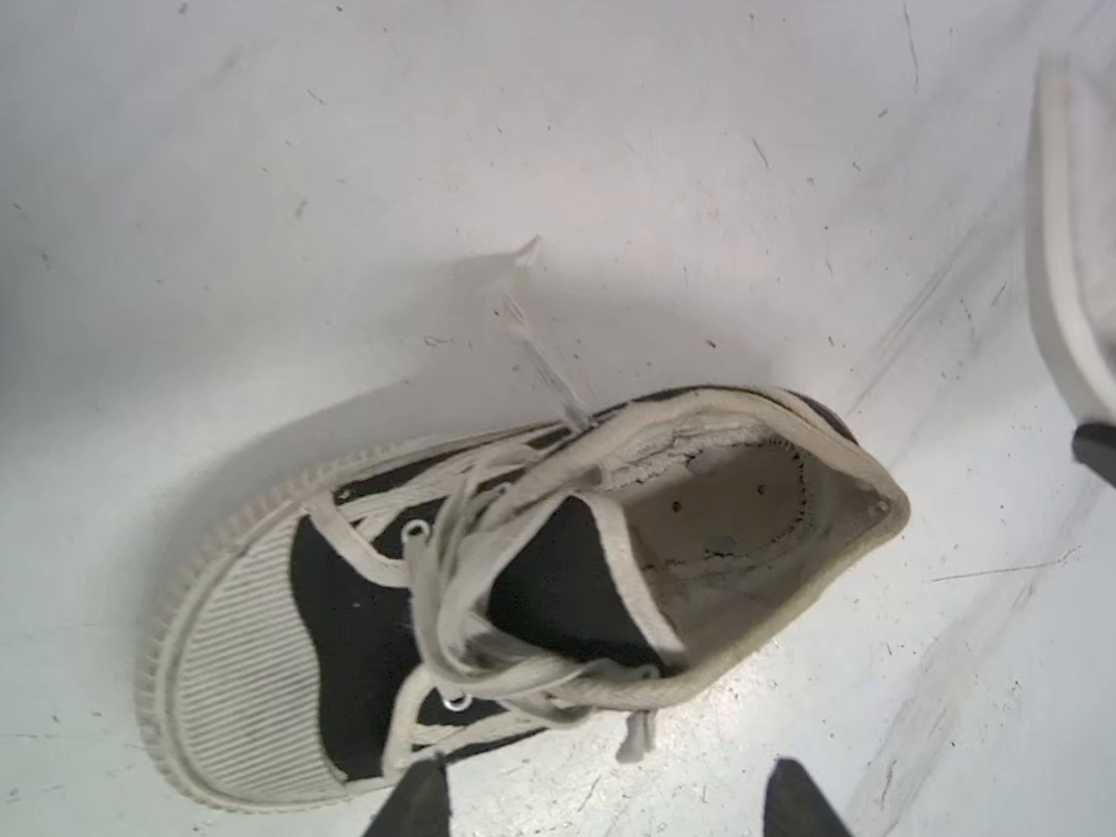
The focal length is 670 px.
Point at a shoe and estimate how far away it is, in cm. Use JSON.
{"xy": [450, 596], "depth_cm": 16.6}
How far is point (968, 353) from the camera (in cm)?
32.7
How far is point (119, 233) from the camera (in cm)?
21.5
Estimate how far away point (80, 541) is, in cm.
20.7
